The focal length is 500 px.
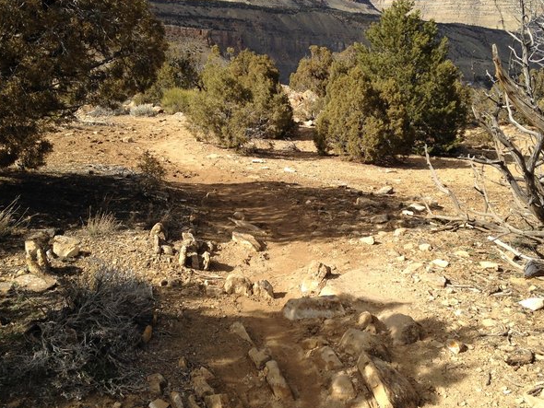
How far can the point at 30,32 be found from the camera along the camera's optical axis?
234 inches

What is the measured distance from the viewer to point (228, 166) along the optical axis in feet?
37.3

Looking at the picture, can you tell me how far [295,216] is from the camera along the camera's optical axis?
300 inches

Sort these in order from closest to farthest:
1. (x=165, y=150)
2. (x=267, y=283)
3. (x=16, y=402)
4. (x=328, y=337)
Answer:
(x=16, y=402)
(x=328, y=337)
(x=267, y=283)
(x=165, y=150)

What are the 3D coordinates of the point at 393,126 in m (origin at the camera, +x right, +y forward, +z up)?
(3.07, 12.47, 1.96)

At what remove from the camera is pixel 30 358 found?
3.34 metres

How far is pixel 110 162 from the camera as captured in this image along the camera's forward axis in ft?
33.4

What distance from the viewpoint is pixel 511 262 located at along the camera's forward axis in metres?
3.95

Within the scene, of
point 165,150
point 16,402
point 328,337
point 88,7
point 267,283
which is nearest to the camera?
point 16,402

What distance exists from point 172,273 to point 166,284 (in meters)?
0.30

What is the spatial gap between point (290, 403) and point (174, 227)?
3565mm

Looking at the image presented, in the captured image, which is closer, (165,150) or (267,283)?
(267,283)

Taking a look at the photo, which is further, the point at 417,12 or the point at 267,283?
the point at 417,12

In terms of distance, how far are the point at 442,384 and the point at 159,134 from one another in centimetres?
1240

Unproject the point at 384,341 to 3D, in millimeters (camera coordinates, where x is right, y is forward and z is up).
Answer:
(947, 4137, -1159)

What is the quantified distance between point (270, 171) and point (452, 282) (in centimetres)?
646

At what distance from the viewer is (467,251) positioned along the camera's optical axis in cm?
588

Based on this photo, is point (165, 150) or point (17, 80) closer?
point (17, 80)

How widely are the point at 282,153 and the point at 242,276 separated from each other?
28.3 ft

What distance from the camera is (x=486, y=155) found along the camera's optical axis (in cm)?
1529

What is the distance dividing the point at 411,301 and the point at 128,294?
8.59 feet

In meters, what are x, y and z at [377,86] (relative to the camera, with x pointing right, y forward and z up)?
(2.83, 13.22, 3.15)

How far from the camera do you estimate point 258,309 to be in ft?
15.7
